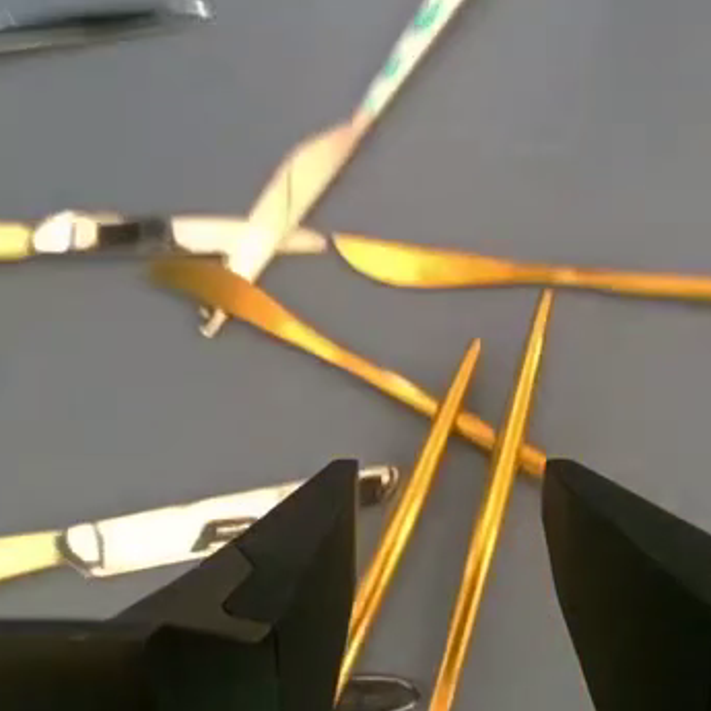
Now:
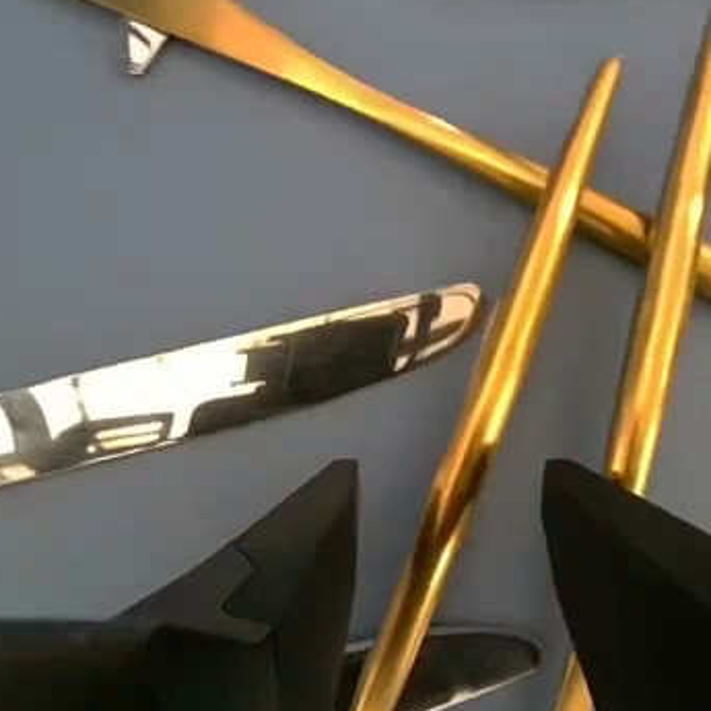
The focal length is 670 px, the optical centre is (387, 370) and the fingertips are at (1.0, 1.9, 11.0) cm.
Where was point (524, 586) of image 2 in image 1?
[408, 652]
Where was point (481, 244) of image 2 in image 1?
[398, 443]
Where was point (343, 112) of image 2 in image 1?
[322, 362]
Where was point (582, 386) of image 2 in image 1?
[451, 530]
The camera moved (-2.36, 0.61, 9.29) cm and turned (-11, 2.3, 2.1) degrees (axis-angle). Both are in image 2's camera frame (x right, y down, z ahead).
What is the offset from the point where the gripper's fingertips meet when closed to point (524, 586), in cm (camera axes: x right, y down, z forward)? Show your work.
In image 1: (408, 652)
Lens distortion: small
With the camera's turn undone = (408, 652) rotated by (11, -2.3, -2.1) degrees = (388, 510)
Disparity in x = 388 − 524 = -136 px
Pixels from centre = 388 − 387 = 1 px
Depth = (focal length × move right − pixels from centre × move ahead) ÷ disparity = (670 × (-2.36) − 1 × 9.29) ÷ (-136) = (-1581.2 − 9.29) ÷ (-136) = -1590.49 ÷ (-136) = 11.7 cm
Right of the camera = (x − centre x) × depth ÷ focal length = (524 − 387) × 11.7 ÷ 670 = 2.4 cm
Down from the camera = (y − centre y) × depth ÷ focal length = (586 − 370) × 11.7 ÷ 670 = 3.8 cm
Offset = (right, down, depth) − fingertips = (2.4, 3.8, 11.7) − (1.0, 1.9, 11.0) = (1.4, 1.9, 0.7) cm
Between the fingers? no
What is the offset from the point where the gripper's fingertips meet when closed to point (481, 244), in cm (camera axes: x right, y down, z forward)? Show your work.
In image 1: (398, 443)
Lens distortion: small
With the camera's turn undone = (398, 443) rotated by (11, -2.3, -2.1) degrees = (371, 314)
Disparity in x = 371 − 481 = -110 px
Pixels from centre = 371 − 387 = -16 px
Depth = (focal length × move right − pixels from centre × move ahead) ÷ disparity = (670 × (-2.36) − (-16) × 9.29) ÷ (-110) = (-1581.2 − (-148.64)) ÷ (-110) = -1432.56 ÷ (-110) = 13.0 cm
Right of the camera = (x − centre x) × depth ÷ focal length = (481 − 387) × 13.0 ÷ 670 = 1.8 cm
Down from the camera = (y − centre y) × depth ÷ focal length = (244 − 370) × 13.0 ÷ 670 = -2.4 cm
Offset = (right, down, depth) − fingertips = (1.8, -2.4, 13.0) − (1.0, 1.9, 11.0) = (0.8, -4.3, 2.0) cm
Between the fingers? no
